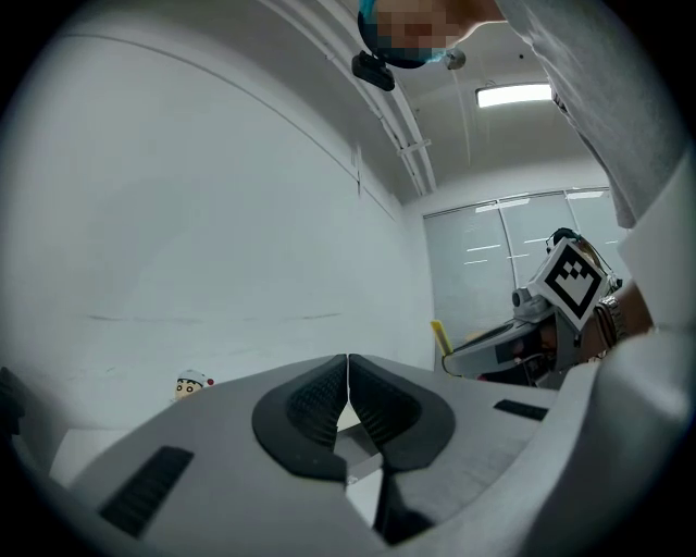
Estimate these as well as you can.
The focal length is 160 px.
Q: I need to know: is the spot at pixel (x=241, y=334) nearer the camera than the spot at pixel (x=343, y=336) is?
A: Yes
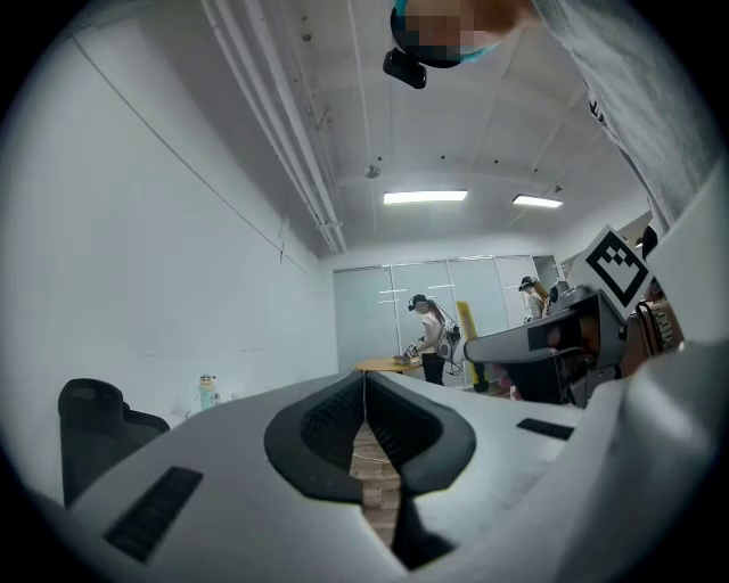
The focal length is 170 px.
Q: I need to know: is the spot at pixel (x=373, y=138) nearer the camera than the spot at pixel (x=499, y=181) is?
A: Yes
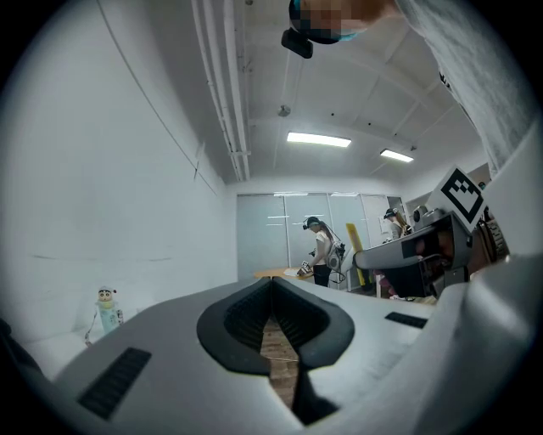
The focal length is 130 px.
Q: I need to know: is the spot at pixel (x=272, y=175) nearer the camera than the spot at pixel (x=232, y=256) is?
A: No
